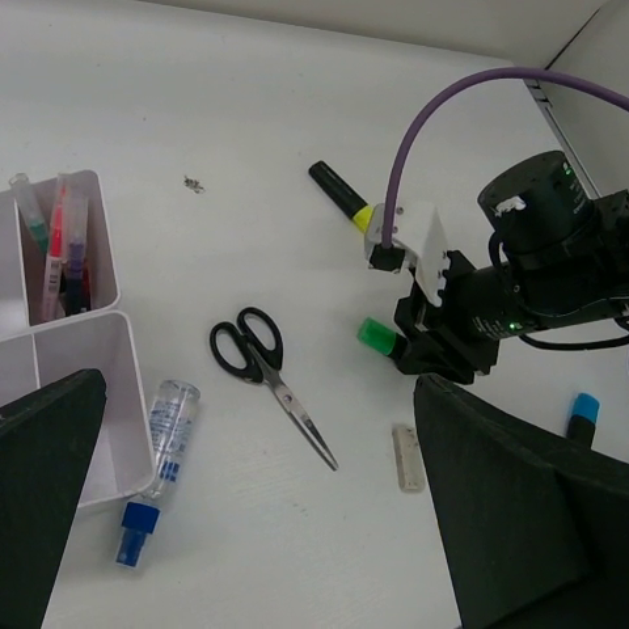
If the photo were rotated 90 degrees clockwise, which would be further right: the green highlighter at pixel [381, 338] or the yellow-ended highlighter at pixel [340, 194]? the yellow-ended highlighter
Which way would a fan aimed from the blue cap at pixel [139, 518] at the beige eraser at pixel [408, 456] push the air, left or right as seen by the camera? right
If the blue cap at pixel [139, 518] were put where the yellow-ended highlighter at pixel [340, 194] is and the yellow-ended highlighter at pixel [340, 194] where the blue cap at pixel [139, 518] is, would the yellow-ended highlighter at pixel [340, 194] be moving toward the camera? yes
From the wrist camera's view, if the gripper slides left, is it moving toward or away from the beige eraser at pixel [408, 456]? away from
